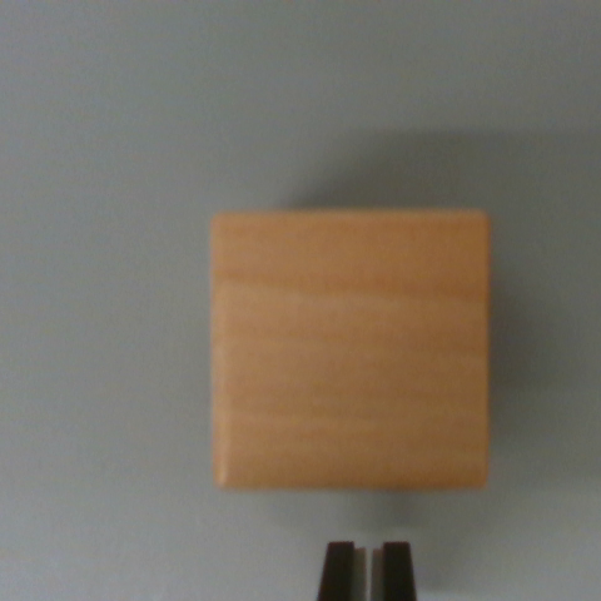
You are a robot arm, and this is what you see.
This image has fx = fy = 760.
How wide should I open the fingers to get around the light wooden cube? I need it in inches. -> 1.7 in.
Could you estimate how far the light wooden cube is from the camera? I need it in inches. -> 4.7 in.
